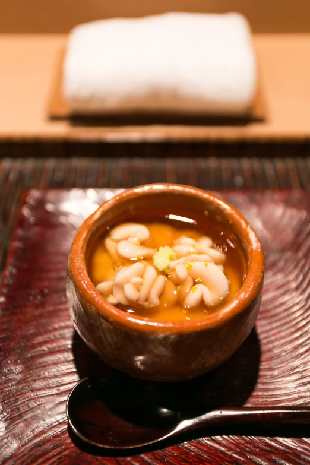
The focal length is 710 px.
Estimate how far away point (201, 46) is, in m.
0.613
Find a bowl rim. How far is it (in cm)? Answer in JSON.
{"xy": [167, 325], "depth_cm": 30.4}
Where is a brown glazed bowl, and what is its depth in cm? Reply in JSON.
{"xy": [152, 335], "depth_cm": 30.4}
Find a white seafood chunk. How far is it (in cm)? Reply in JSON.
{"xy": [125, 280], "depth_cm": 33.9}
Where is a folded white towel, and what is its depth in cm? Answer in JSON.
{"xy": [161, 65], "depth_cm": 59.0}
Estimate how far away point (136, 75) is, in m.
0.587
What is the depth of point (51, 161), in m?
0.531
